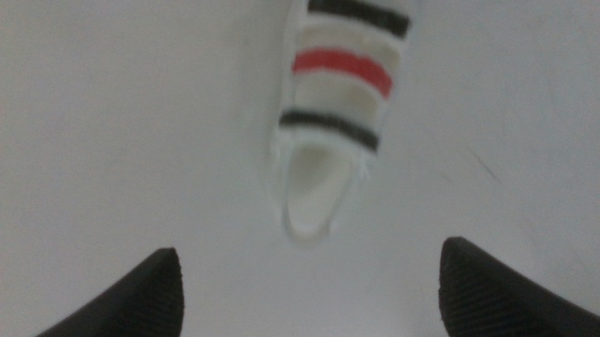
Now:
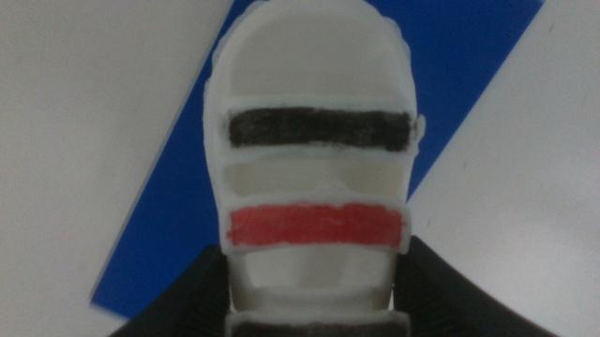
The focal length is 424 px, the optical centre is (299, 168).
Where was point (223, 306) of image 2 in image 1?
on the gripper
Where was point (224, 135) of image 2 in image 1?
moved
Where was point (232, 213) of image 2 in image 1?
moved
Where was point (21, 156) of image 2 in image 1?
out of view
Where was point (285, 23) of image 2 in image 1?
out of view
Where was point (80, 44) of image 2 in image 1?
out of view
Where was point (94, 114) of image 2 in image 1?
out of view
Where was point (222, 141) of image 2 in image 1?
moved
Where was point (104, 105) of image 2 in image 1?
out of view
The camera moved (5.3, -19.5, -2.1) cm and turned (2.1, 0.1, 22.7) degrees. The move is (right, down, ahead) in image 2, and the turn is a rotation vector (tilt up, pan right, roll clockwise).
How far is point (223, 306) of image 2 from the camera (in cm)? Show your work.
In image 1: it moves with the camera, so can't triangulate
Depth ~ 11.1 cm
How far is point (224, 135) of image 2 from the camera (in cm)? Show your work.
In image 1: it moved, so can't triangulate
Depth ~ 9.4 cm
